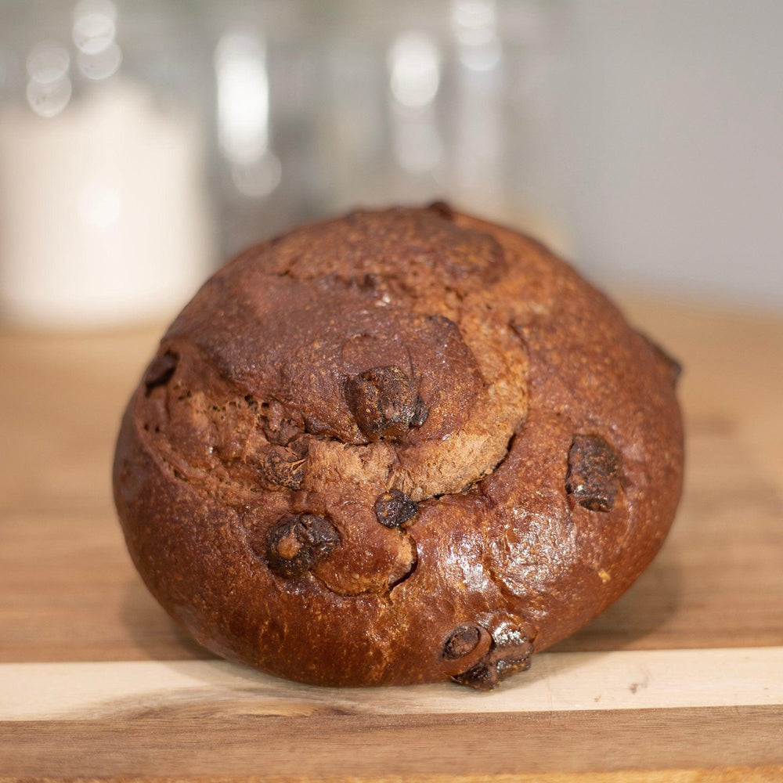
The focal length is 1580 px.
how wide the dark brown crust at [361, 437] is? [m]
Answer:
Looks like 0.107 metres.
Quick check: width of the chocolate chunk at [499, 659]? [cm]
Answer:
It's about 1.3 centimetres across.
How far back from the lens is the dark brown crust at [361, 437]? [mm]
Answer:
Roughly 295 millimetres.
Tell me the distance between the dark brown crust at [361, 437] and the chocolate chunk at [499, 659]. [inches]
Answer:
That's roughly 1.9 inches.
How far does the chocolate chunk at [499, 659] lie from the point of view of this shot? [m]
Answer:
0.291 metres from the camera.
